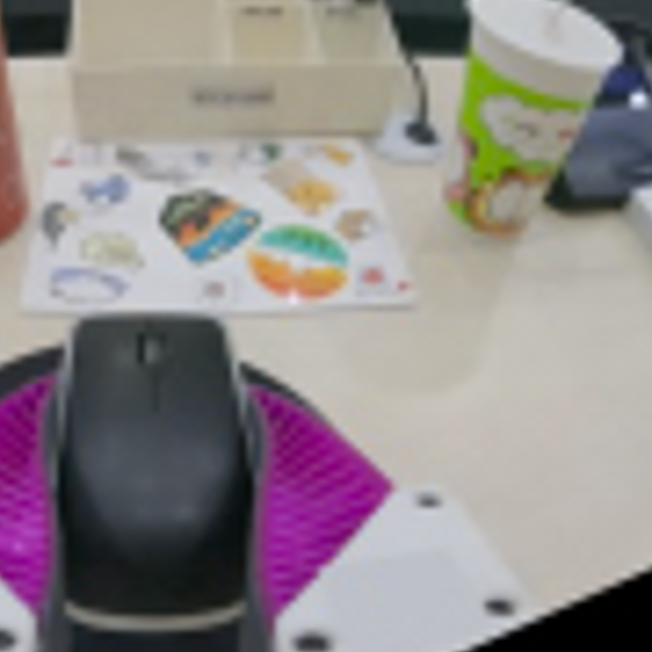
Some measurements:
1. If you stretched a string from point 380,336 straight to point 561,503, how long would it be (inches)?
5.2 in.
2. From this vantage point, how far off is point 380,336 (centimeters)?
33.1 cm.
